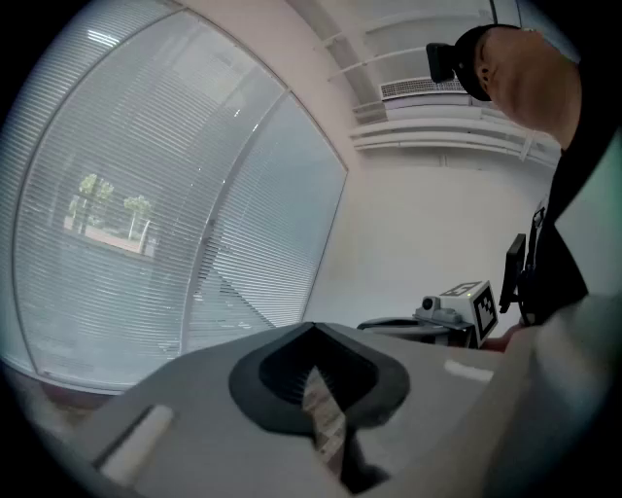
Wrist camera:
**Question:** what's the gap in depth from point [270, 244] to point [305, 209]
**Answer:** Around 0.205 meters, I think.

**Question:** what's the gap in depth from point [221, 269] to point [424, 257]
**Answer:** Around 0.369 meters, I think.

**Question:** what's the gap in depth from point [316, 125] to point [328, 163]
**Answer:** Around 0.240 meters, I think.

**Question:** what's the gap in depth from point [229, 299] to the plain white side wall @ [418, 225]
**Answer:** Around 0.406 meters, I think.

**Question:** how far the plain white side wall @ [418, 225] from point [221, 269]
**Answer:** Straight line: 1.701 meters.

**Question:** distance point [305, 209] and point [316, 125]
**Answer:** Estimated: 0.813 meters.

